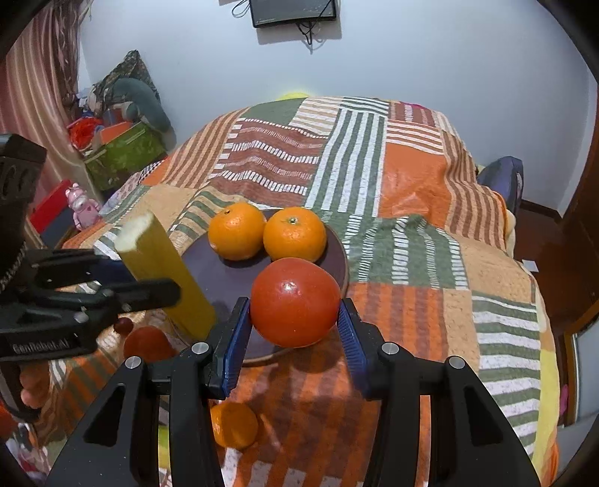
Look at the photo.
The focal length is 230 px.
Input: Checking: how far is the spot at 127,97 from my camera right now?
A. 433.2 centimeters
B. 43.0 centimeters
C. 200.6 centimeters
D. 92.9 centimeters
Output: D
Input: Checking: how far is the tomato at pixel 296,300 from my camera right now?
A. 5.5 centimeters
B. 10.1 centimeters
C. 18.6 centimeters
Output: B
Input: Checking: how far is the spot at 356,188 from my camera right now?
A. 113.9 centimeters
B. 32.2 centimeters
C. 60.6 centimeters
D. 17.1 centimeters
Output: B
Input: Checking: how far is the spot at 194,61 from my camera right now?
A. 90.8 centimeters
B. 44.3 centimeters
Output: A
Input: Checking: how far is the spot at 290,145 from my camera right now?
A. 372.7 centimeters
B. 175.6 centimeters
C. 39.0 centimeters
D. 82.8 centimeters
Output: C
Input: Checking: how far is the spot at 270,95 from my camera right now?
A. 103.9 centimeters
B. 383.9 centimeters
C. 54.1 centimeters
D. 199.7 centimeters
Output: A
